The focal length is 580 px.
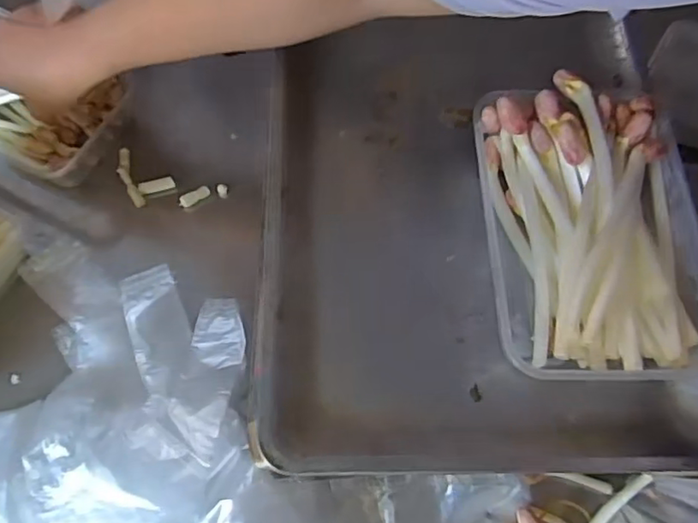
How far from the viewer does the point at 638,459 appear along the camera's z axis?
29.4 centimetres

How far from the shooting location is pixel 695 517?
1.245ft

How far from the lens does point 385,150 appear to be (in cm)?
37.4

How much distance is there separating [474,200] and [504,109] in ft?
0.206

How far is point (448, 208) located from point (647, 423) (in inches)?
6.25

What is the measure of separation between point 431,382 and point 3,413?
28.8cm

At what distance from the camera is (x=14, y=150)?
0.463 m

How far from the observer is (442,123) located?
38.8cm

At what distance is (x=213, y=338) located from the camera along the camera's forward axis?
41.3 cm

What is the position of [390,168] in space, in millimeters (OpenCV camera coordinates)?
(27, -59, 368)

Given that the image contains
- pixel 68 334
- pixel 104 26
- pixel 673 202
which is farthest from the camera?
pixel 68 334

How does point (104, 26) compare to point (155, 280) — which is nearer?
point (104, 26)

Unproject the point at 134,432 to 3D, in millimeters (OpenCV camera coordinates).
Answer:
(-133, 106, 361)

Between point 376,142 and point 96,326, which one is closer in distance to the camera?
point 376,142

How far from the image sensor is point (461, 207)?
14.21 inches

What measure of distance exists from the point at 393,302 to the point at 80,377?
0.724 feet

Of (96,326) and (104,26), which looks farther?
(96,326)

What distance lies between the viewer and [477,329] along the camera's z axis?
12.98 inches

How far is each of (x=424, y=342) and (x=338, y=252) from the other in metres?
0.070

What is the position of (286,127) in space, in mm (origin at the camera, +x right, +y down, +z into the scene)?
(-39, -84, 362)

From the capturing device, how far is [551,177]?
32.7 cm

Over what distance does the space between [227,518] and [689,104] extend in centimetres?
50.7

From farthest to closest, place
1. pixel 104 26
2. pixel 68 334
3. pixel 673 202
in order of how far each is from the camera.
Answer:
pixel 68 334 → pixel 104 26 → pixel 673 202
